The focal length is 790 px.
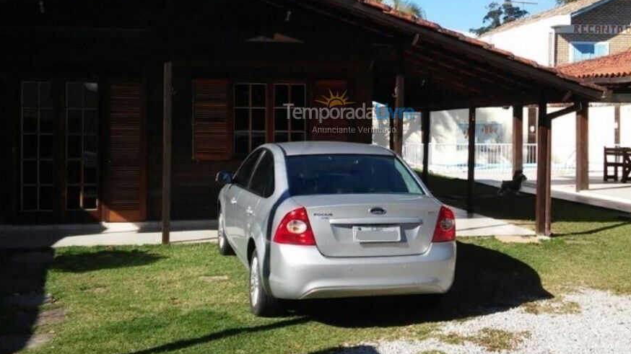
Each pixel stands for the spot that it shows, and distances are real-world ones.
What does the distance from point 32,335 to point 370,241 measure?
2.80m

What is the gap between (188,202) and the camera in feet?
42.0

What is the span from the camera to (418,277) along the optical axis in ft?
21.5

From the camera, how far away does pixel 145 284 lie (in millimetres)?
8306

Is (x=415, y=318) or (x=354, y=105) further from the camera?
(x=354, y=105)

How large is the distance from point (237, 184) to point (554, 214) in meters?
7.68

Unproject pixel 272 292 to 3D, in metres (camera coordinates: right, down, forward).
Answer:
(-0.35, 0.95, 6.56)

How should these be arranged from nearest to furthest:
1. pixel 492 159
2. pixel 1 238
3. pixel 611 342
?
pixel 611 342 → pixel 1 238 → pixel 492 159

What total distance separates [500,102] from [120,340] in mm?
8387

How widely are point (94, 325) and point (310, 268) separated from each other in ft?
6.24

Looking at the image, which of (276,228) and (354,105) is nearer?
(276,228)

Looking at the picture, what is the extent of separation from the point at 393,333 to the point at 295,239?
111 cm

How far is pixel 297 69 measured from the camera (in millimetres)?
12878

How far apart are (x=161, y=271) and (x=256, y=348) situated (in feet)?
10.6

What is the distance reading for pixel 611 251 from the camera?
1032cm

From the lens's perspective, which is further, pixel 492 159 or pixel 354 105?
pixel 492 159

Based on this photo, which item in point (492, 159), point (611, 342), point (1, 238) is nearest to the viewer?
point (611, 342)

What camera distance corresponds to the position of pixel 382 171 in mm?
7478

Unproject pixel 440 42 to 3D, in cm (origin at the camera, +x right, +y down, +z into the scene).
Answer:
(169, -181, 1051)

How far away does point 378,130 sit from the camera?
25300 millimetres

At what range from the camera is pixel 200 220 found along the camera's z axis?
12.9m

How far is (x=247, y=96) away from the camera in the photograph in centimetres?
1286

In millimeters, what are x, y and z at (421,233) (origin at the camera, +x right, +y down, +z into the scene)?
(895, 479, 6609)
